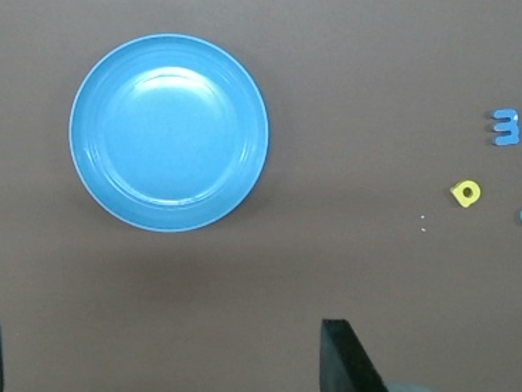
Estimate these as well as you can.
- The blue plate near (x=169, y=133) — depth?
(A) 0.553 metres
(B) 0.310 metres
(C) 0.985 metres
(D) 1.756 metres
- A
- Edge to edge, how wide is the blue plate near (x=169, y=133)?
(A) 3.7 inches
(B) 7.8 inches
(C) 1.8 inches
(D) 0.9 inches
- B
